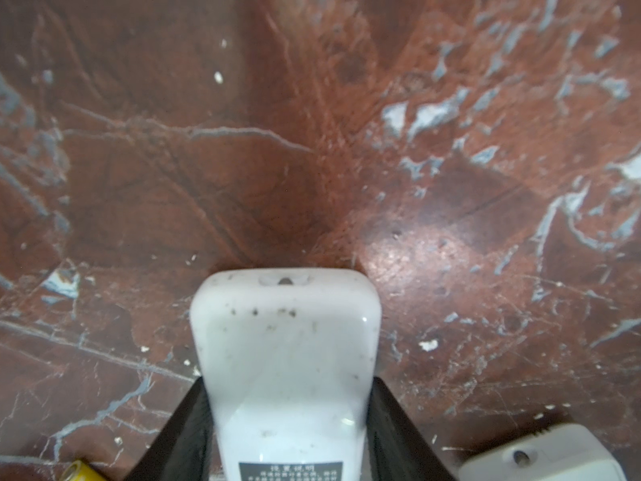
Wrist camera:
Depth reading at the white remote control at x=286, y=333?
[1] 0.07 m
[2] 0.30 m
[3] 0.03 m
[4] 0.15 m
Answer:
[1]
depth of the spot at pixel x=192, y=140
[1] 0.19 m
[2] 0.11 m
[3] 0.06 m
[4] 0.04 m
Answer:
[3]
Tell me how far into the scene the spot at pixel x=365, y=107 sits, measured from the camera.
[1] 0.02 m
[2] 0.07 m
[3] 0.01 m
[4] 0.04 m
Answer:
[2]
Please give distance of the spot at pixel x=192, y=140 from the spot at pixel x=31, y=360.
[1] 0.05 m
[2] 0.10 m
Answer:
[2]
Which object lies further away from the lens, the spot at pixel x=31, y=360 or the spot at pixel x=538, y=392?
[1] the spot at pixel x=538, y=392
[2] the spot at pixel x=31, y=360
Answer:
[1]
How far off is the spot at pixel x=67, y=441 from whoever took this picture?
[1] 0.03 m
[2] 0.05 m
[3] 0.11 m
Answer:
[3]
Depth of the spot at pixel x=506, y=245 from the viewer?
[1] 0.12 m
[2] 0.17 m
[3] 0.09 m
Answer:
[3]
